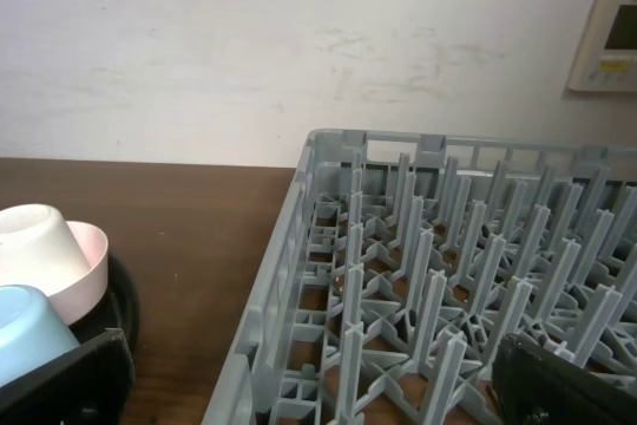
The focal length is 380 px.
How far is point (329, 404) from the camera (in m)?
0.246
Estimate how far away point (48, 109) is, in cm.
59.8
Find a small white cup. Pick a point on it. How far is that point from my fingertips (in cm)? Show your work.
Where the fingertips would meet: at (310, 351), depth ≈ 9.5 cm
Small white cup: at (30, 253), depth ≈ 28.8 cm
Ahead = object depth - fingertip depth = 28.8 - 9.5 = 19.3 cm
Right of the fingertips ≈ -21.4 cm
Down from the fingertips ≈ -0.3 cm
Total distance = sqrt(ahead^2 + right^2 + down^2) = sqrt(19.3^2 + (-21.4)^2 + (-0.3)^2) = 28.8 cm
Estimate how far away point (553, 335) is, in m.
0.315
